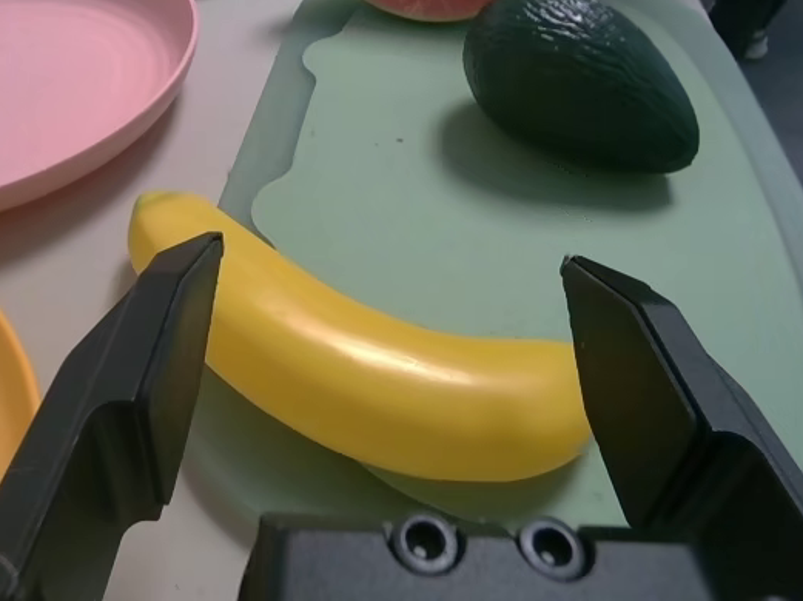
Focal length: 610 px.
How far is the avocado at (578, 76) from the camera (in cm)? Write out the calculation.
Physical span ~ 9.0 cm
Endpoints: (467, 32), (695, 122)
Apparent span = sqrt((695 - 467)**2 + (122 - 32)**2) = 245 px
Distance from the camera = focal length * physical span / apparent span = 610 * 9.0 / 245 = 22.4 cm
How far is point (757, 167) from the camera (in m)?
0.240
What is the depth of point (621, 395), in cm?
9.9
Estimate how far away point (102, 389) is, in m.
0.080
